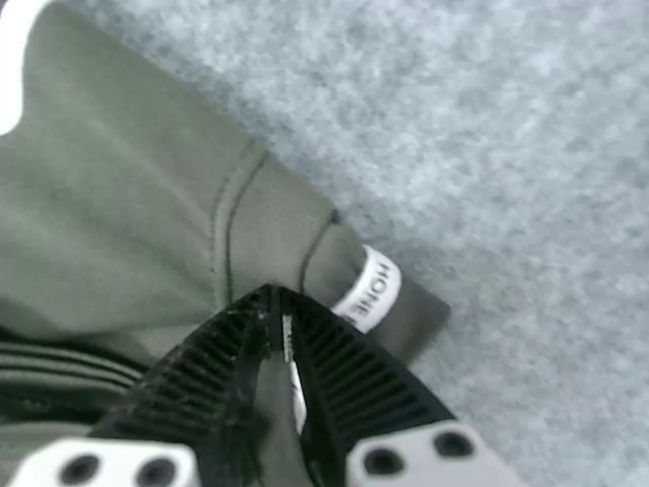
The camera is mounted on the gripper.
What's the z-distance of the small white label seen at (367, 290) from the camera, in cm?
It's 11.3 cm away.
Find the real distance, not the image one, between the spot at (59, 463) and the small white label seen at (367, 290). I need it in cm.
approx 7.0 cm
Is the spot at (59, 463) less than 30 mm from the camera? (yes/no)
no
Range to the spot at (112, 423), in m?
Around 0.081 m.
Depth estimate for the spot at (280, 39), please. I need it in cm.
9.9 cm, roughly.
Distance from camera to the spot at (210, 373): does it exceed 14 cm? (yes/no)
no
